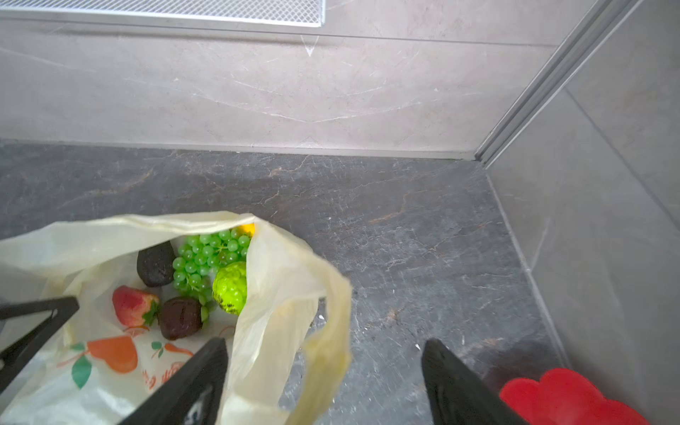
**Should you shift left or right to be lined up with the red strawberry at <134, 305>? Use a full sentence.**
To line up with the red strawberry at <134, 305>, the gripper must shift left.

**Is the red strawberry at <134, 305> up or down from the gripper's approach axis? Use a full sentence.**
In the tool frame, the vertical direction toward the red strawberry at <134, 305> is down.

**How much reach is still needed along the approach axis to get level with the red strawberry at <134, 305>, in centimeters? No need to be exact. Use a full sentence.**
The forward offset of the red strawberry at <134, 305> from the gripper's fingertips along the gripper's pointing direction is 20 centimeters.

